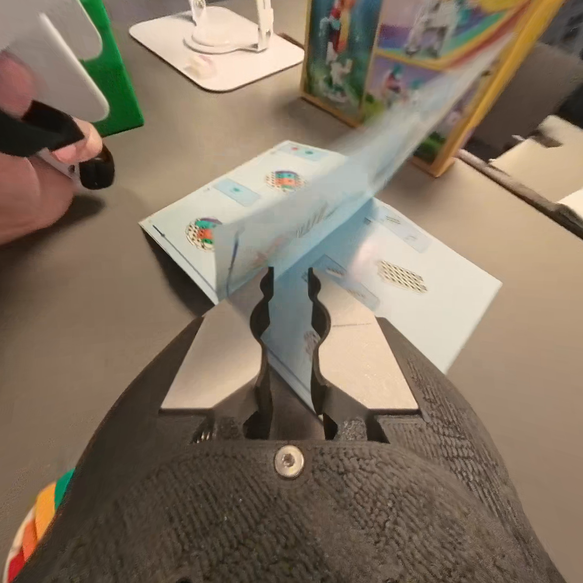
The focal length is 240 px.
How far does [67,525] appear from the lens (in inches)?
1.77

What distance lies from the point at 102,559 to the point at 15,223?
0.224 meters

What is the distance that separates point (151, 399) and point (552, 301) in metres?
0.268

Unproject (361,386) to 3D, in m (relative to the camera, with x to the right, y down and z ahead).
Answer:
(0.020, 0.027, 0.069)

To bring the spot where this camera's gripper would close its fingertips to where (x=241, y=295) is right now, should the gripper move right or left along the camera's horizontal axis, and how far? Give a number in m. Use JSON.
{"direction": "left", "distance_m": 0.022}

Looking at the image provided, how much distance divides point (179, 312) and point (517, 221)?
301mm

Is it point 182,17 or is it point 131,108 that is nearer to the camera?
point 131,108

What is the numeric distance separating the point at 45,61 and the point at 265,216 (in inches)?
4.69

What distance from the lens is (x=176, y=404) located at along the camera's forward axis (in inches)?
2.56

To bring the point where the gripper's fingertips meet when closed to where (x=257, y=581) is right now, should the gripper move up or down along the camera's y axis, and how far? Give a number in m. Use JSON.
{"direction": "down", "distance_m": 0.057}

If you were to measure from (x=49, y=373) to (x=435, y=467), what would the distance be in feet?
0.673

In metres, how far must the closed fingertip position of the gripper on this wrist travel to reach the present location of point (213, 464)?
0.115

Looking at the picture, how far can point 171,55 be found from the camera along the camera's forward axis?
32.7 cm

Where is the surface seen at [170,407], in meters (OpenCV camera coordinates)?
(-0.032, 0.031, 0.064)

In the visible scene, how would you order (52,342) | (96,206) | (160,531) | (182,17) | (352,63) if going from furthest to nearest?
(182,17), (352,63), (96,206), (52,342), (160,531)

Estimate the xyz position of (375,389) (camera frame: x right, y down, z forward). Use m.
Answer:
(0.023, 0.027, 0.068)

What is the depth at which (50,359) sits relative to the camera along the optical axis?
15.4cm

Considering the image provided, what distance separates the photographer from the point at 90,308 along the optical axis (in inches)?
6.70

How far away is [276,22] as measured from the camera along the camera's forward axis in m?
0.400

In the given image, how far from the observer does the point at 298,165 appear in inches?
9.59

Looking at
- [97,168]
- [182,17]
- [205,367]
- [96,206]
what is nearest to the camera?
[205,367]

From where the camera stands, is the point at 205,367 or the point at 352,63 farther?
the point at 352,63

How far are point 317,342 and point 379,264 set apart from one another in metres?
0.082

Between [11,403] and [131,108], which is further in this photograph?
[131,108]

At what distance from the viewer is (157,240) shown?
0.644ft

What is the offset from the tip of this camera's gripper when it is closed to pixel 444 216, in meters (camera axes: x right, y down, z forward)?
(0.140, -0.055, 0.070)

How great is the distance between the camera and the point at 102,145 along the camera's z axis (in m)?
0.187
